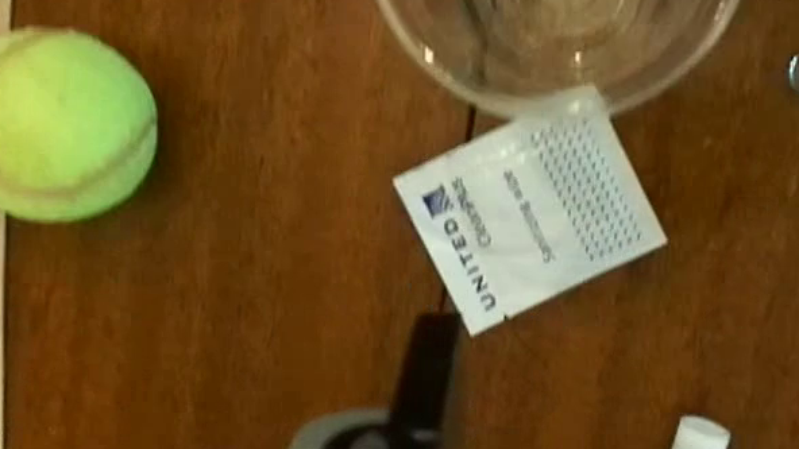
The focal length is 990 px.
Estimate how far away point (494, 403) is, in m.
0.371
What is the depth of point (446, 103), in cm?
35.8
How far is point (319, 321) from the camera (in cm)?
37.1
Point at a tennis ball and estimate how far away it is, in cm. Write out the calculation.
Position in the image: (49, 126)
Edges: (49, 28), (49, 223)
Span in the image = 223 − 28 = 195 px
Real span ≈ 6.4 cm
Distance from the camera = focal length × real span / span in the image = 990 × 6.4 / 195 = 32.5 cm
